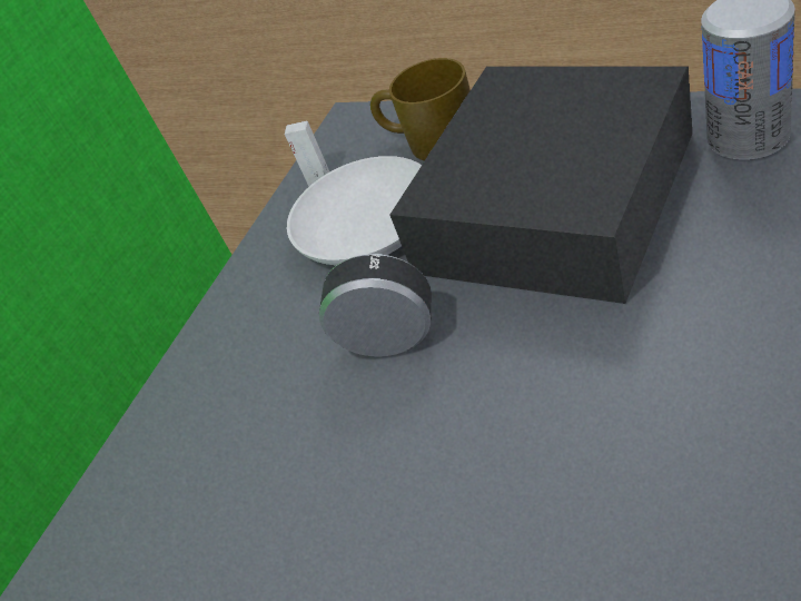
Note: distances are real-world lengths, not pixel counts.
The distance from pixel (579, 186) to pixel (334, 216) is 267 millimeters.
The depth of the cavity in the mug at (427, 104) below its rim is 65 millimeters.
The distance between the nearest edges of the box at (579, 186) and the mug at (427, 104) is 15 millimeters.
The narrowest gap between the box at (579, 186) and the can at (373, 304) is 43 millimeters.
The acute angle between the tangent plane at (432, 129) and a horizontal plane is 89 deg.
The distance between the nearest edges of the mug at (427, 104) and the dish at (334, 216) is 25 millimeters.
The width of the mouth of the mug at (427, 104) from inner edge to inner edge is 70 millimeters.
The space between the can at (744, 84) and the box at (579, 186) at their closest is 14 millimeters.
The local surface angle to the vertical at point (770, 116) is 0 deg.
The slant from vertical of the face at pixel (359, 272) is 88 deg.
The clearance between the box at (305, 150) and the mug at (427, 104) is 68 millimeters.
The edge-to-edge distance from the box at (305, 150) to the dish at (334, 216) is 6 millimeters.
